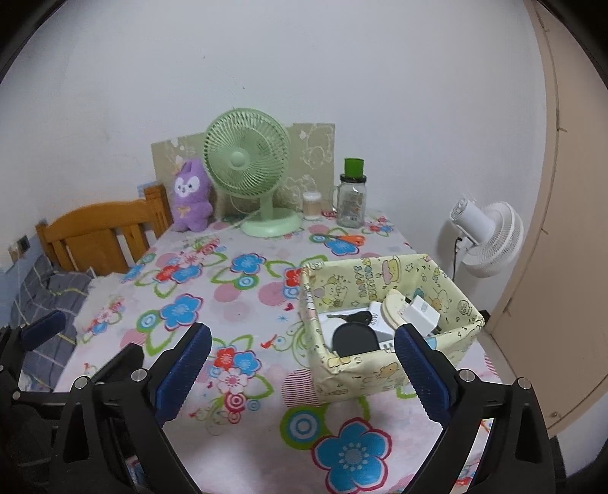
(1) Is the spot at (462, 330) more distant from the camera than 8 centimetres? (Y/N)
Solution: Y
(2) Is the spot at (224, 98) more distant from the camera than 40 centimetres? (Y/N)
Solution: Y
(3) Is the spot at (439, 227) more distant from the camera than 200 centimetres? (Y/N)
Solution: N
